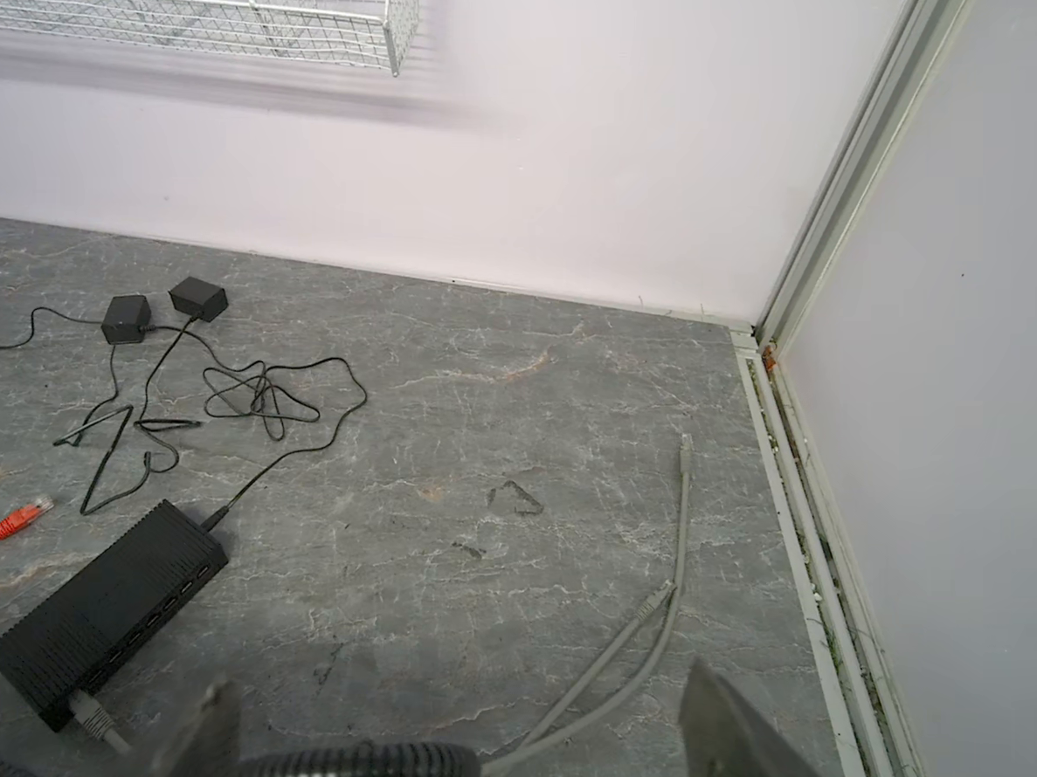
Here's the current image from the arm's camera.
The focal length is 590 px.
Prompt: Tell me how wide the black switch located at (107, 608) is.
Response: 7.1 cm

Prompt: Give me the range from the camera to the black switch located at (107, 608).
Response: 40.8 cm

